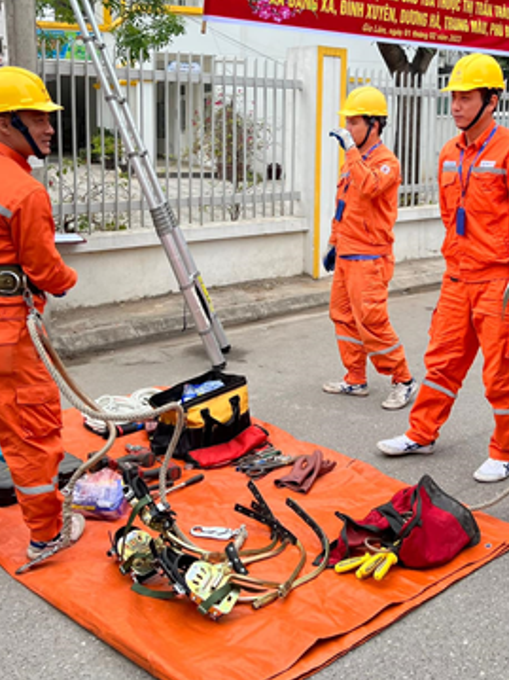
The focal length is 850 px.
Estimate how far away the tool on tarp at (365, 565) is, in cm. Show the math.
Edge pixels: (334, 571), (397, 561)
Actual size ~ 24.1 cm
Size in pixels = sqrt((397 - 334)**2 + (571 - 561)**2) = 64 px
Distance = focal length * actual size / size in pixels = 850 * 24.1 / 64 = 320.1 cm
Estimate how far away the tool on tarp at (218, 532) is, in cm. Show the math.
Edge pixels: (190, 533), (247, 532)
Actual size ~ 23.7 cm
Size in pixels = sqrt((247 - 190)**2 + (533 - 532)**2) = 57 px
Distance = focal length * actual size / size in pixels = 850 * 23.7 / 57 = 353.4 cm
